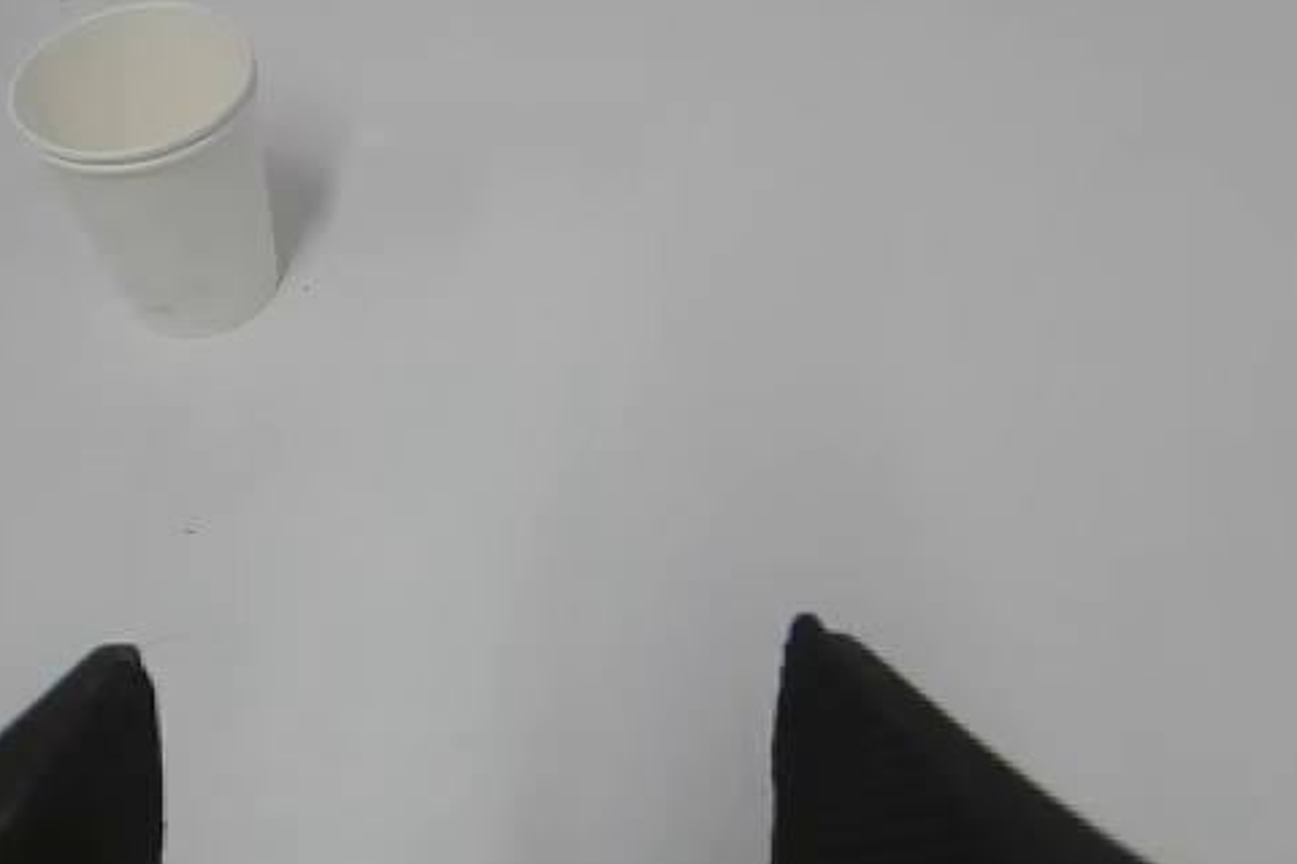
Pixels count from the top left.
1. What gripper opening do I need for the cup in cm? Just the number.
6.4
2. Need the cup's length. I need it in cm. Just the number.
10.6
